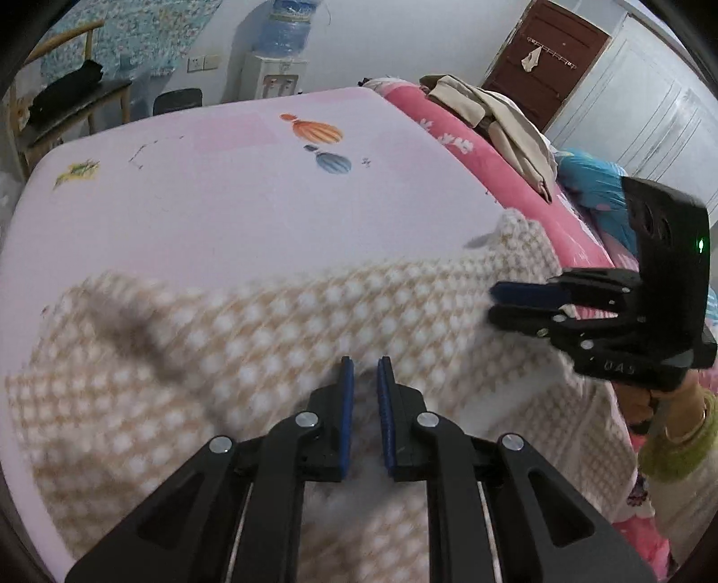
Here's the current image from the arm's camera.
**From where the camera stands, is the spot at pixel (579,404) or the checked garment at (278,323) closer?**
checked garment at (278,323)

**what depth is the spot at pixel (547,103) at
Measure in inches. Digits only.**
61.6

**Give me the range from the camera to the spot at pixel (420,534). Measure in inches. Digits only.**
3.9

